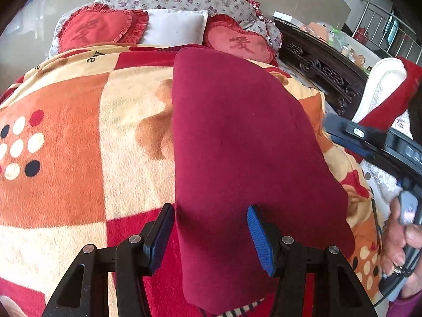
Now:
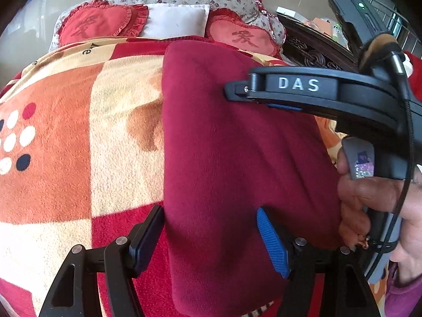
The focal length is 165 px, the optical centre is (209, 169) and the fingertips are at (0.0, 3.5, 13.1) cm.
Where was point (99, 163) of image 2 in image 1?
[110, 171]
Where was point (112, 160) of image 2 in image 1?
[123, 168]
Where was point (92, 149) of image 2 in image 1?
[104, 157]
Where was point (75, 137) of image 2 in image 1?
[86, 145]
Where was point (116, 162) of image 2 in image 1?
[127, 170]
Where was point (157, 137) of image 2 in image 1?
[164, 147]
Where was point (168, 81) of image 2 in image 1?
[177, 91]
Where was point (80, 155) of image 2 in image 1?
[92, 162]
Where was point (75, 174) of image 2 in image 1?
[87, 181]
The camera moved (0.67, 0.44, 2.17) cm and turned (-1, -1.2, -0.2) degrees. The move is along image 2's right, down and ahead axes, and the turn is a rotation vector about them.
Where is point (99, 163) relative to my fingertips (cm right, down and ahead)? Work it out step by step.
In image 1: (110, 171)
Lens distortion: too large to triangulate
Depth ~ 14.1 cm
Right of the camera ~ -11.3 cm
Down from the camera ~ -0.5 cm
From the fingertips = (right, down, depth) - fingertips = (-11.3, -0.5, 14.1) - (0.0, 3.5, 13.1) = (-11.3, -4.0, 1.0) cm
Between the fingers? no
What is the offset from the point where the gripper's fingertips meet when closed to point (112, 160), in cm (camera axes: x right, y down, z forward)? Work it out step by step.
In image 1: (123, 168)
Lens distortion: too large to triangulate
Depth ~ 14.5 cm
Right of the camera ~ -9.8 cm
Down from the camera ~ -0.9 cm
From the fingertips = (right, down, depth) - fingertips = (-9.8, -0.9, 14.5) - (0.0, 3.5, 13.1) = (-9.8, -4.4, 1.4) cm
Between the fingers? no
